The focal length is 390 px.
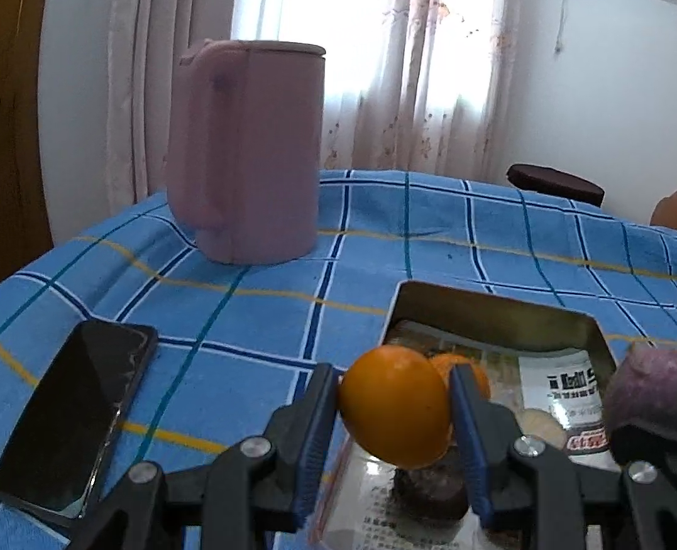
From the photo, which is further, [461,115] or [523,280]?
[461,115]

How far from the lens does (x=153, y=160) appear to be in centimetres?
79.2

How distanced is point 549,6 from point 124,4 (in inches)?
102.21

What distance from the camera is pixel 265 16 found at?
0.867 meters

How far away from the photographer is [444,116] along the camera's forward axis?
1.788 metres

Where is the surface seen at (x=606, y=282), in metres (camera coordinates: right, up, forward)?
(0.319, -0.009, 0.379)

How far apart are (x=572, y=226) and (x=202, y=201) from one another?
440 millimetres

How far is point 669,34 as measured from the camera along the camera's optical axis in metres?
1.378

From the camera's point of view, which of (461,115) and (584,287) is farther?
(461,115)

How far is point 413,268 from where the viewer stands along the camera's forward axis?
0.381m

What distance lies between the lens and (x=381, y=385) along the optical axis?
0.106 meters

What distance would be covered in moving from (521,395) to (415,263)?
19.5cm

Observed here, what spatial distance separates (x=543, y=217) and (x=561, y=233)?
0.032 meters

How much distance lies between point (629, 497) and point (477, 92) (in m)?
2.319

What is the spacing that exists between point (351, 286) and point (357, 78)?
3.781 feet

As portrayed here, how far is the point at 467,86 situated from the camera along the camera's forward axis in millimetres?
1908

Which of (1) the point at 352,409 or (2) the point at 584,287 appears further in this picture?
(2) the point at 584,287

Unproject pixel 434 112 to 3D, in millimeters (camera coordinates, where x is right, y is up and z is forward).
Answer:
(449, 792, 1708)

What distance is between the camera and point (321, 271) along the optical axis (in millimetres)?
364

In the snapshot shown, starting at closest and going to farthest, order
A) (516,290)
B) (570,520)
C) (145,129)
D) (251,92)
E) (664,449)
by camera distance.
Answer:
(570,520)
(664,449)
(251,92)
(516,290)
(145,129)

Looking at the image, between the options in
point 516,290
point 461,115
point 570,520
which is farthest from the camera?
point 461,115

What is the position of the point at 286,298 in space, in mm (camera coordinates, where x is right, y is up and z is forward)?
(-43, -20, 315)

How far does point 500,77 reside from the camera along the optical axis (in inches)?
80.60
